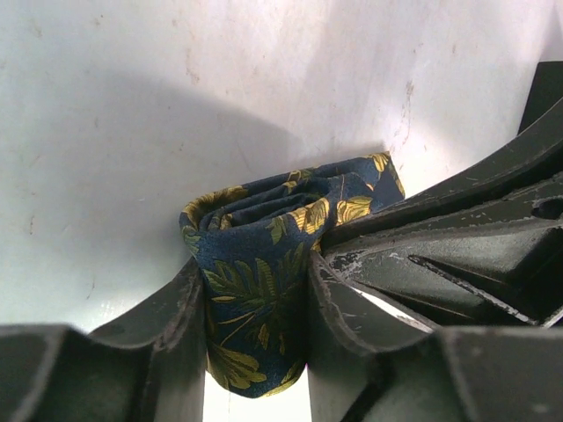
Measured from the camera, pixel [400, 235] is 6 inches away.
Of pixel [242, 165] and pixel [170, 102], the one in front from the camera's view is pixel [170, 102].
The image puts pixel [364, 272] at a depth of 6 inches.
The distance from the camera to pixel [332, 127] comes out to 8 inches.
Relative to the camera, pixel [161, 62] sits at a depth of 5 inches.
